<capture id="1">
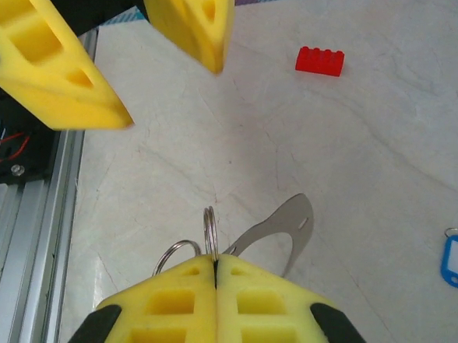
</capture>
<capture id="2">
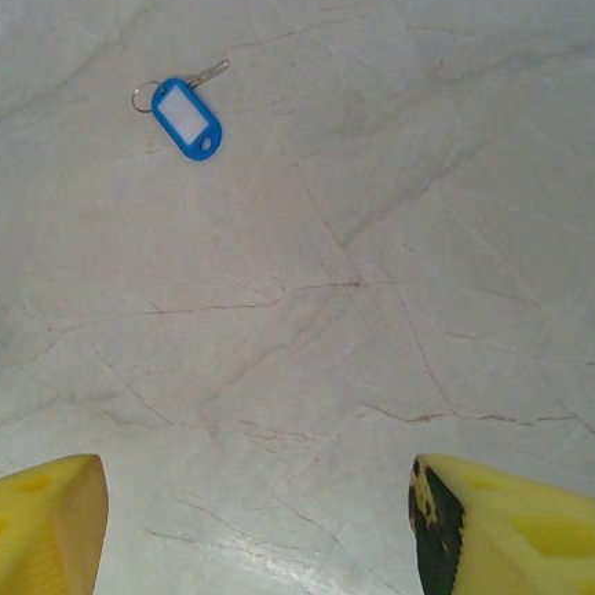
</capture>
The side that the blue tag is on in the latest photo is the left.
